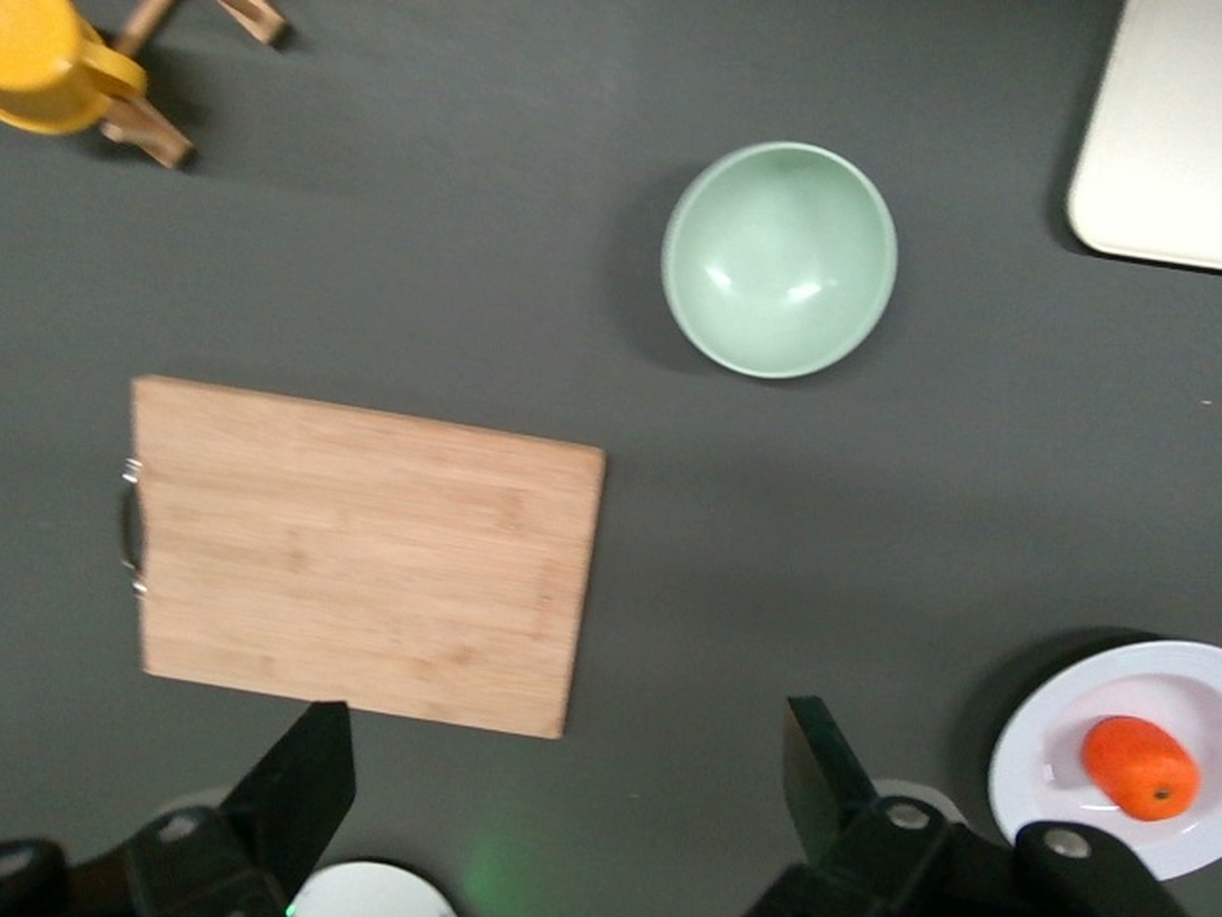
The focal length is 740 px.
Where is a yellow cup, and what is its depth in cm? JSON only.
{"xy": [62, 77], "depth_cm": 38.6}
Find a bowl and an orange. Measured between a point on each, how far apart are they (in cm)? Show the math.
Bowl: at (778, 249), depth ≈ 47.9 cm
Orange: at (1135, 763), depth ≈ 53.8 cm
Gap across the image ≈ 45.2 cm
Depth gap = 53.8 − 47.9 = 5.9 cm
Distance = √(gap across the image² + depth gap²) = √(45.2² + 5.9²) = 45.6 cm
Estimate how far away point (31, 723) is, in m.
0.610
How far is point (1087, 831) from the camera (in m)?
0.096
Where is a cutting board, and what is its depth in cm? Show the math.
Pixel: (379, 562)
Opposite edges: (144, 524), (583, 594)
Size in the image = √((583 − 144)² + (594 − 524)²) = 445 px
Actual size ≈ 32.9 cm
Depth = focal length × actual size / size in the image = 740 × 32.9 / 445 = 54.7 cm
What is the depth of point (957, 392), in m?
0.512
